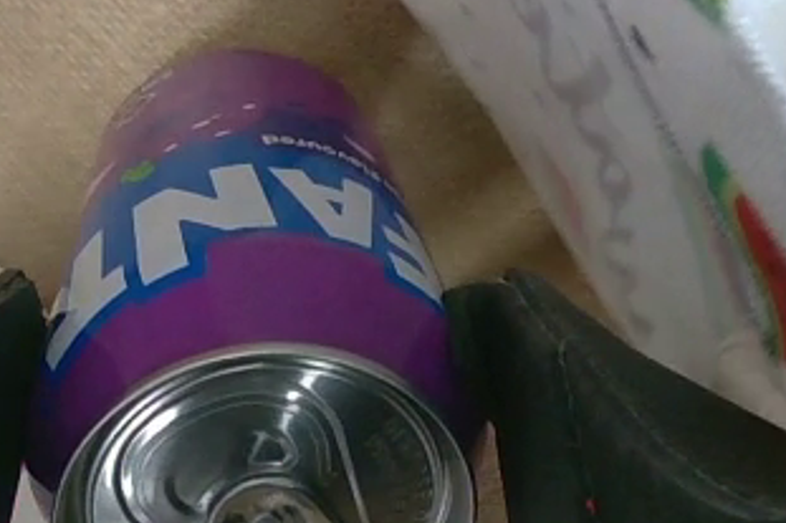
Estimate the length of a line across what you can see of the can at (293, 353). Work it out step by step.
True size ~ 5.5 cm
Edges: (31, 430), (440, 310)
Size in pixels = sqrt((440 - 31)**2 + (430 - 310)**2) = 426 px
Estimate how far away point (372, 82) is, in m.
0.228
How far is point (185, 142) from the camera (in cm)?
15.8
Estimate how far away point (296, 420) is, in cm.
11.6
